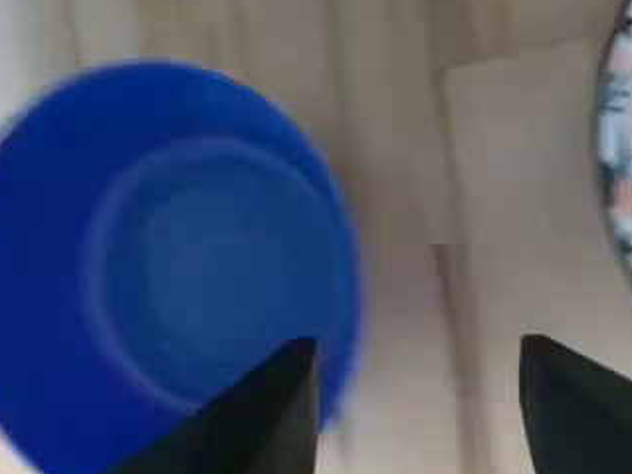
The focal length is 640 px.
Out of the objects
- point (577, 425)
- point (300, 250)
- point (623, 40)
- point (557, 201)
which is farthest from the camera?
point (300, 250)

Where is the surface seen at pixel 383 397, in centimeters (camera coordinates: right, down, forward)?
(2.1, 4.9, 19.5)

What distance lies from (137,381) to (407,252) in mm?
99

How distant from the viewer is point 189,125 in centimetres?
19.8

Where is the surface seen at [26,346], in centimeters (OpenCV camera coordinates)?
(-8.6, 3.3, 19.7)

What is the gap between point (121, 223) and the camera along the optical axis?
8.65 inches

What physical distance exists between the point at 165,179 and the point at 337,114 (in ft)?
0.199

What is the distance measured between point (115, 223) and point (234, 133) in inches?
2.12

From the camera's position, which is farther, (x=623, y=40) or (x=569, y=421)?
(x=623, y=40)

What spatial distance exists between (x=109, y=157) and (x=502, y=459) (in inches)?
5.92

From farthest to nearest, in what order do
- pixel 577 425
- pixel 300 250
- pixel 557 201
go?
pixel 300 250 > pixel 557 201 > pixel 577 425

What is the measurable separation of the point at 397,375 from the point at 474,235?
0.160ft

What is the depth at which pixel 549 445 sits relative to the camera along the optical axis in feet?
0.291

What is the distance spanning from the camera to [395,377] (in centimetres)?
19.4

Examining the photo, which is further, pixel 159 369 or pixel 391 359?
pixel 159 369

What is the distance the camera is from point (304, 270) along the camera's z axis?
0.201 metres

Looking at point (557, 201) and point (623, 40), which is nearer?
point (623, 40)

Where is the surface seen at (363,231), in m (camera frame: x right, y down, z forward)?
(0.015, -0.002, 0.197)

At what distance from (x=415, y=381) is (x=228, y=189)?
0.277 ft

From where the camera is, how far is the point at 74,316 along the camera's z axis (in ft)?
0.697

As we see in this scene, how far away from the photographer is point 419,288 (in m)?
0.191

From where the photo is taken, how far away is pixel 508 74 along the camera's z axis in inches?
7.21

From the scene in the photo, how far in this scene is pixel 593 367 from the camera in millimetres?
88
